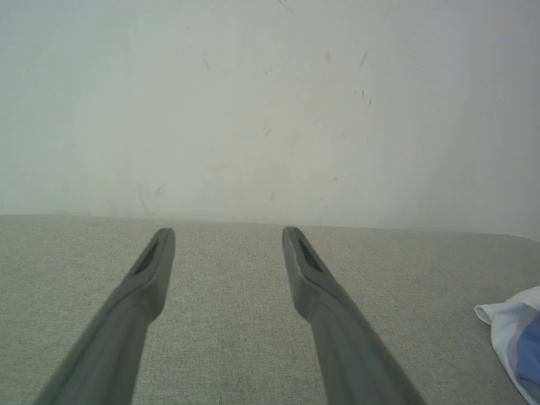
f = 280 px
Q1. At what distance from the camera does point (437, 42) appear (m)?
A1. 0.502 m

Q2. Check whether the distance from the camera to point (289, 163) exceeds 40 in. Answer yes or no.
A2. no

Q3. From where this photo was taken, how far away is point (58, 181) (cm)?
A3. 48.5 cm

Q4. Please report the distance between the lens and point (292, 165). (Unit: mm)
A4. 561 mm

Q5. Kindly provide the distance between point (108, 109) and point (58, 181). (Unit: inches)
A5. 7.1 in

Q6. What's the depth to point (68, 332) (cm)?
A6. 20.8 cm

